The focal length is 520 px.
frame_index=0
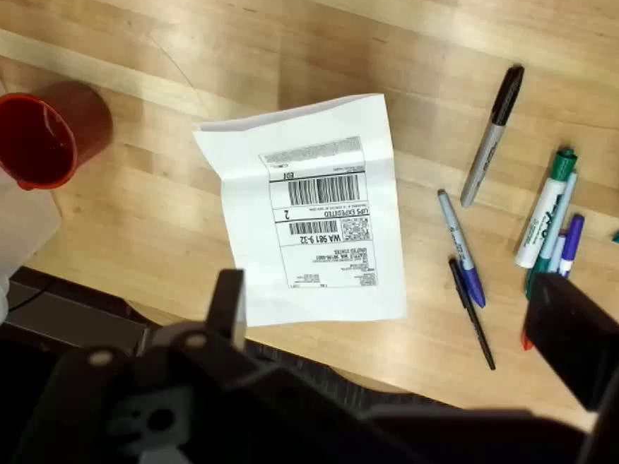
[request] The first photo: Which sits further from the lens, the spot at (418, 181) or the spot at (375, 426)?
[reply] The spot at (418, 181).
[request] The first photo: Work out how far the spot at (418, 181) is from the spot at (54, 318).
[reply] 54 inches.
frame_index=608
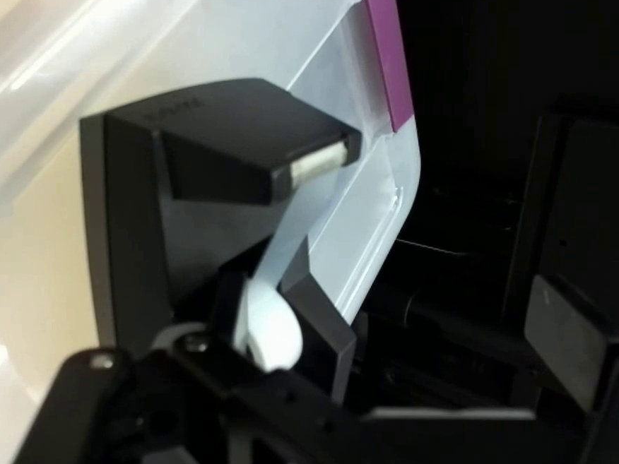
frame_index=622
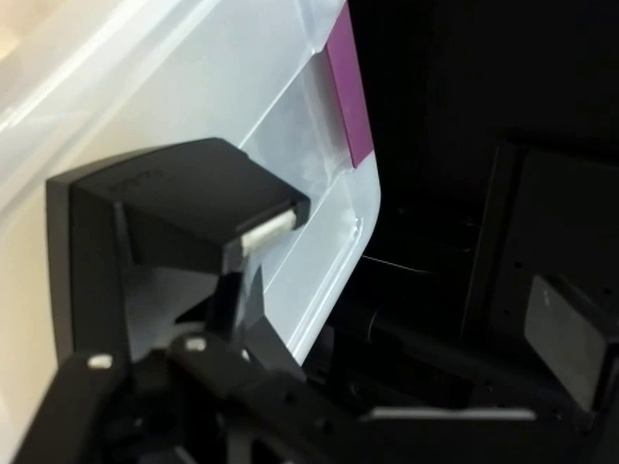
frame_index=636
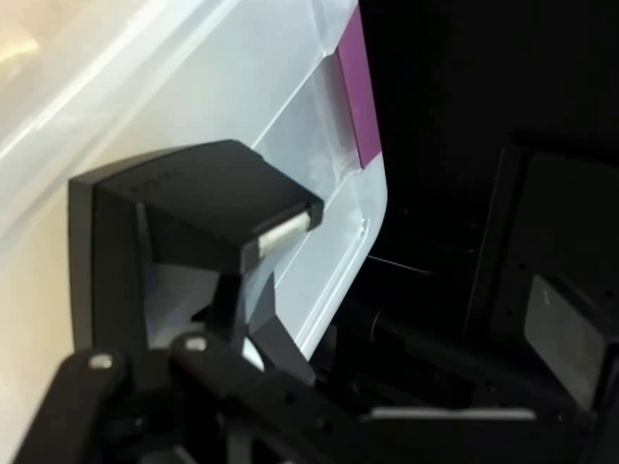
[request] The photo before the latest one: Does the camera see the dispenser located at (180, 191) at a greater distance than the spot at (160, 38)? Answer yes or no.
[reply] No.
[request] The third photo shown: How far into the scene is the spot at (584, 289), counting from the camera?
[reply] 24 inches.
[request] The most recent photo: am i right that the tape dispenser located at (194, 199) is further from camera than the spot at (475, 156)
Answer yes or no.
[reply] No.
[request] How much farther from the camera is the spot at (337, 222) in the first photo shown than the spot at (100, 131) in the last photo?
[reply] 11 inches.
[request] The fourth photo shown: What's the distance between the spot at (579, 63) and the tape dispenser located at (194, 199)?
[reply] 20 inches.
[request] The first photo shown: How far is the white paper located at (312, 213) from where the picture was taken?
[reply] 17 inches.
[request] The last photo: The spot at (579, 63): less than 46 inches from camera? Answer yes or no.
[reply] Yes.
